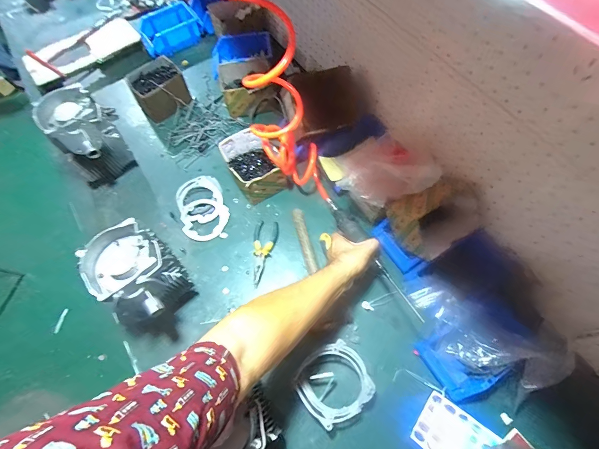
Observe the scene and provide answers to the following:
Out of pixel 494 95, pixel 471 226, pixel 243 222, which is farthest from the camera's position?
pixel 243 222

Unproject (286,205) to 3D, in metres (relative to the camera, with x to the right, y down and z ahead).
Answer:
(-0.033, -0.048, 0.791)

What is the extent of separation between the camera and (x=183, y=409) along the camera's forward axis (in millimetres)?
236

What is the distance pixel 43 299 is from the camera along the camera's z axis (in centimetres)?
143.1

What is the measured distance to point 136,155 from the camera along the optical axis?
850 mm

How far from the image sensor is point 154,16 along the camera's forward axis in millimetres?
1033

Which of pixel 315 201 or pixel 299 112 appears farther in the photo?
pixel 315 201

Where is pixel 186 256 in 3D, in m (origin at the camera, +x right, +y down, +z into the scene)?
(-0.261, 0.074, 0.732)

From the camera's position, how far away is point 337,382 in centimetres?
63.0

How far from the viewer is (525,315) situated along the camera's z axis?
1.860 ft

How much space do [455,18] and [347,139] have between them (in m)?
0.36

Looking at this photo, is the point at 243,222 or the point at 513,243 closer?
the point at 513,243

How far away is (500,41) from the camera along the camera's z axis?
451 mm

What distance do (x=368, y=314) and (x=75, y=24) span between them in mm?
1355

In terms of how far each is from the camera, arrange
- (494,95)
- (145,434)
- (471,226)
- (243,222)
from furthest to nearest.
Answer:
1. (243,222)
2. (471,226)
3. (494,95)
4. (145,434)

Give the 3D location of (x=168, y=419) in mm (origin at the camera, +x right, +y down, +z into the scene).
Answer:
(-92, 136, 220)

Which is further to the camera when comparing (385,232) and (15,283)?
(15,283)

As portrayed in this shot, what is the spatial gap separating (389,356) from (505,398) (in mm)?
216

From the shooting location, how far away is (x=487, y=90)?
499 mm

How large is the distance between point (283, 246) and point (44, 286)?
53.15 inches

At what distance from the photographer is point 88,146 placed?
66.2 cm

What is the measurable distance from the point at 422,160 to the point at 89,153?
0.72 metres

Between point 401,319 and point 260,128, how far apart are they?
0.52m
